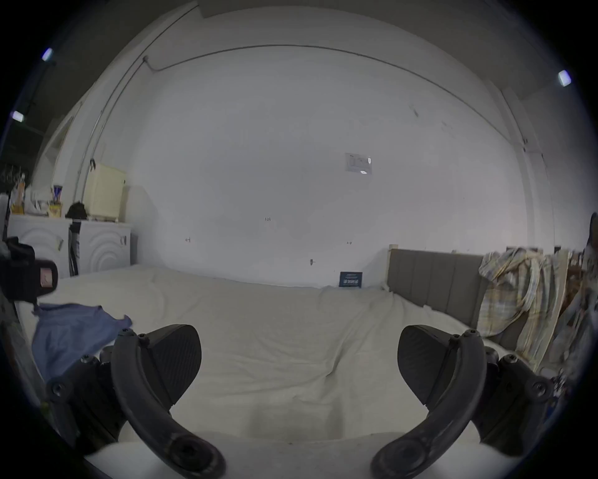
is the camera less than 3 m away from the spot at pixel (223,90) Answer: yes
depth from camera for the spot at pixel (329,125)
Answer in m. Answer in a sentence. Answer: Measured from the camera, the spot at pixel (329,125) is 1.29 m away.
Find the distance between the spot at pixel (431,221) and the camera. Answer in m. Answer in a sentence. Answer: The camera's distance to the spot at pixel (431,221) comes out to 1.31 m.
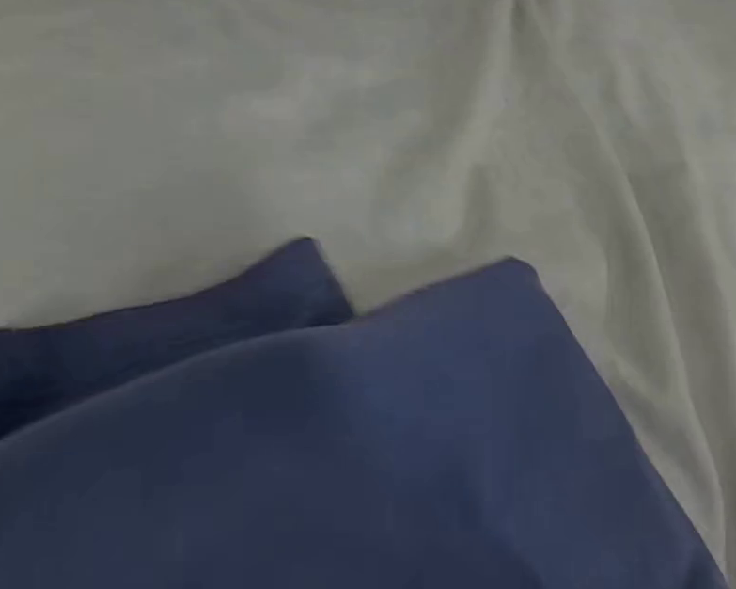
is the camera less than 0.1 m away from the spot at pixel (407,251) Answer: no
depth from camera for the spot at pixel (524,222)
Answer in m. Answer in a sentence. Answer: Measured from the camera, the spot at pixel (524,222) is 0.20 m away.
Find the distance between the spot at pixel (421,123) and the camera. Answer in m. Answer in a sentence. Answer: The camera's distance to the spot at pixel (421,123) comes out to 0.21 m.
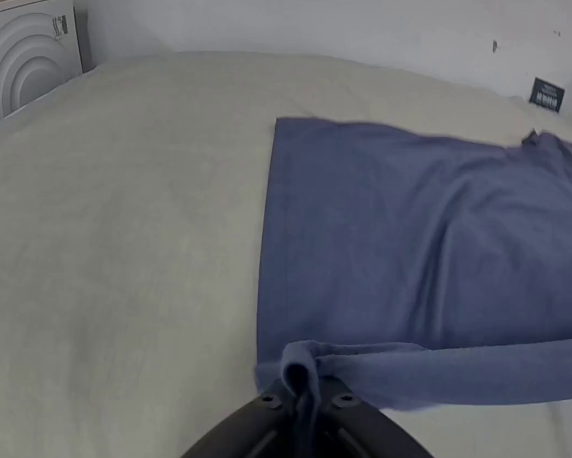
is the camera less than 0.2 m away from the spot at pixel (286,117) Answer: no
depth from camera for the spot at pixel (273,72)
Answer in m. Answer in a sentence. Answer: Measured from the camera, the spot at pixel (273,72) is 0.67 m away.
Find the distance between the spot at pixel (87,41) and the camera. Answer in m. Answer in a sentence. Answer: The camera's distance to the spot at pixel (87,41) comes out to 1.02 m.
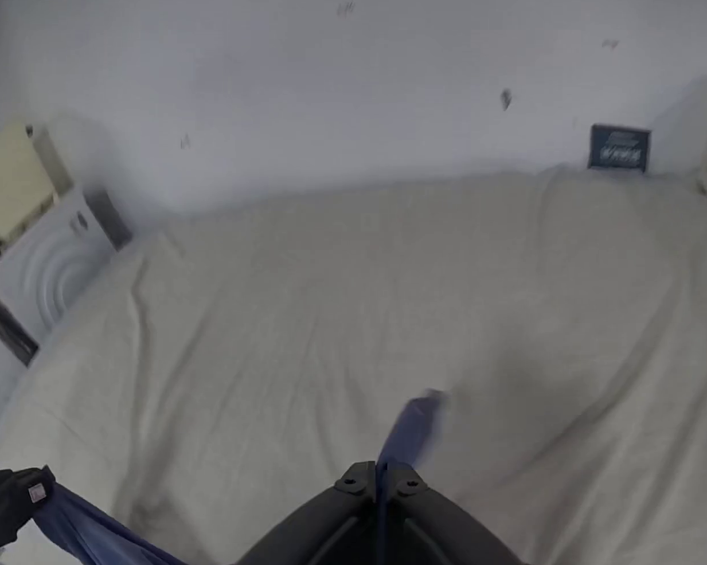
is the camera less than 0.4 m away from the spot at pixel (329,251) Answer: no
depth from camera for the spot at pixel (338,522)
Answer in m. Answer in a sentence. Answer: Measured from the camera, the spot at pixel (338,522) is 0.07 m away.
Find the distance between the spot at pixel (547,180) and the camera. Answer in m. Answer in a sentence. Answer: The camera's distance to the spot at pixel (547,180) comes out to 0.64 m.
